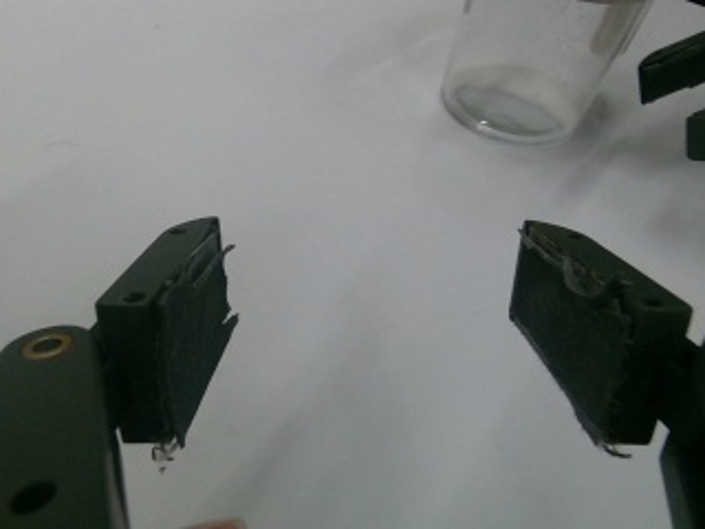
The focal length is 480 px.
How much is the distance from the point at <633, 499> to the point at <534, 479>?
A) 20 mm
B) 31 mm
B
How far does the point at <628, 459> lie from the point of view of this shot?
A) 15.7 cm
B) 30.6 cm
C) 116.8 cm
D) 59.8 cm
A
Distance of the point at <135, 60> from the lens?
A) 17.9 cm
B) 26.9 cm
B
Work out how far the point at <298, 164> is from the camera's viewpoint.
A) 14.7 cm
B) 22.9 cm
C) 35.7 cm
B
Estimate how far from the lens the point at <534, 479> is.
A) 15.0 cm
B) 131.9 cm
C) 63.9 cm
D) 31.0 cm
A
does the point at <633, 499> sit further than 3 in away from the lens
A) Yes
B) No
A
